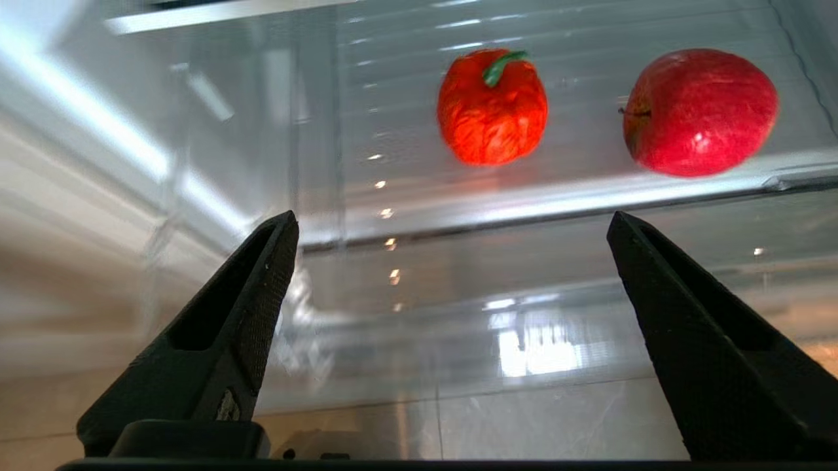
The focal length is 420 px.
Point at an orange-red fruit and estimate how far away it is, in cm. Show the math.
Location: (492, 108)
Opposite edges: (481, 52), (502, 165)
Span in the image = sqrt((502 - 481)^2 + (165 - 52)^2) = 115 px
True span: about 7.7 cm
Depth = focal length * true span / span in the image = 420 * 7.7 / 115 = 28.1 cm
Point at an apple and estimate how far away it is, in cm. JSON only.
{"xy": [699, 111], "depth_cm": 24.2}
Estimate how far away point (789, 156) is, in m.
0.308
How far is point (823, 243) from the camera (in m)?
0.324
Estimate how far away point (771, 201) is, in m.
0.337
